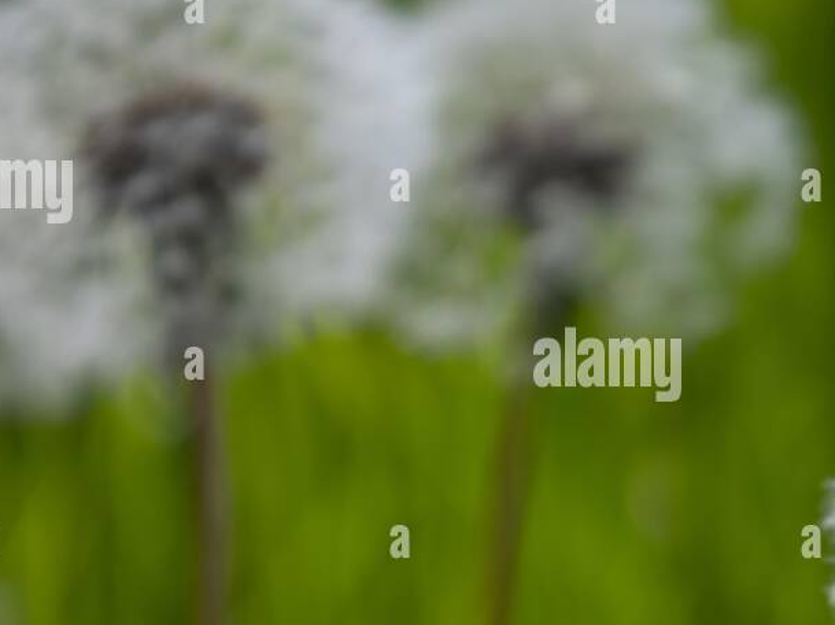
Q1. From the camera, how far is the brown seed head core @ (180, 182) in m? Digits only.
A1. 0.220

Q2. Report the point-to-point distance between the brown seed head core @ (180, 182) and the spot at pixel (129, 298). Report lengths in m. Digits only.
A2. 0.015

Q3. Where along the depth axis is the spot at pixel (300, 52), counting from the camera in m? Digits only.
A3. 0.231

